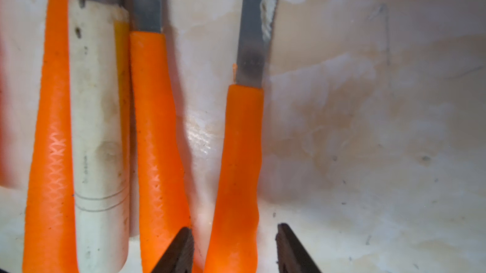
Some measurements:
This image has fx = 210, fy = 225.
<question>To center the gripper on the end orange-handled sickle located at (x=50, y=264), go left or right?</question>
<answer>Aligning the TCP with the end orange-handled sickle located at (x=50, y=264) requires a shift to the left.</answer>
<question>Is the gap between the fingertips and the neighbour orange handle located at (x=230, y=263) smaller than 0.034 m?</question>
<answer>Yes.</answer>
